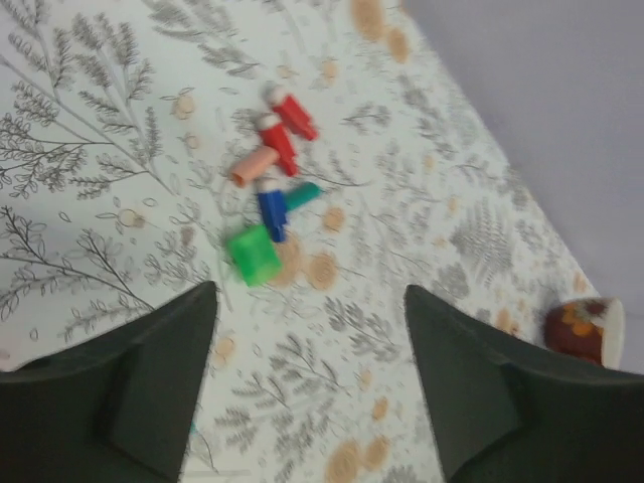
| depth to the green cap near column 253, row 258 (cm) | 22.7 |
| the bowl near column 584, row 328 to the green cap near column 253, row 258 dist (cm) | 50.9 |
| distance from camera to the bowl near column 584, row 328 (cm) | 52.6 |
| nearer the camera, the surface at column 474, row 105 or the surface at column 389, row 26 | surface at column 389, row 26 |
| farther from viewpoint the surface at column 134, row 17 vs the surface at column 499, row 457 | surface at column 134, row 17 |
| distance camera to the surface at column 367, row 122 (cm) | 31.0 |
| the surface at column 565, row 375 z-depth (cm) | 6.6 |
